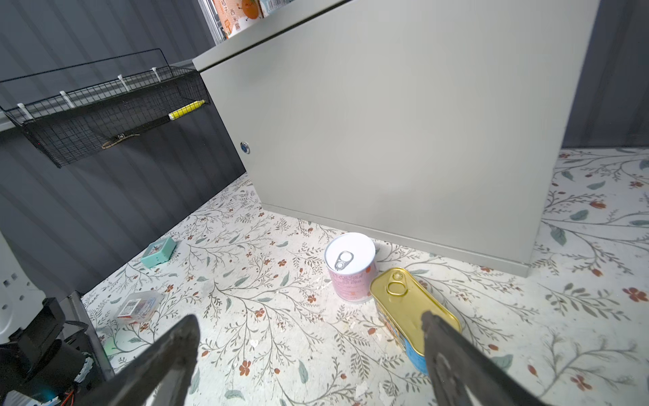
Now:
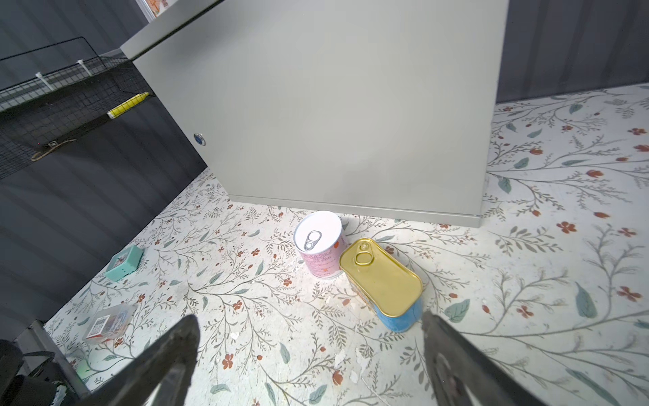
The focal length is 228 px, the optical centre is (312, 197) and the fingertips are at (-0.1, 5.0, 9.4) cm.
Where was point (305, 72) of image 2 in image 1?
[358, 98]
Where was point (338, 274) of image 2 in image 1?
[365, 300]
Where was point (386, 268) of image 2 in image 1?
[420, 302]
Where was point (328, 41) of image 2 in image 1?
[386, 72]
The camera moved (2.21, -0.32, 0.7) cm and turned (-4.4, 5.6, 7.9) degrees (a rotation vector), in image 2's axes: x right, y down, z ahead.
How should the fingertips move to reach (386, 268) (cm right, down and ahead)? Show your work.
Same point in image 1: (420, 302)
Lens distortion: small
Without the rotation = (420, 302) rotated by (4.4, -5.6, -7.9) degrees = (402, 265)
Disparity in x = 402 - 386 = 16 px
Pixels from centre = 402 - 312 = 90 px
Depth = (focal length * move right - pixels from centre * move ahead) / disparity = (228 * 2.21 - 90 * 0.7) / 16 = (503.88 - 63) / 16 = 440.88 / 16 = 27.6 cm
Right of the camera ≈ 8.9 cm
Down from the camera ≈ 8.0 cm
From the fingertips = (right, down, depth) - fingertips = (8.9, 8.0, 27.6) - (-0.1, 5.0, 9.4) = (9.0, 3.0, 18.2) cm
Between the fingers? no
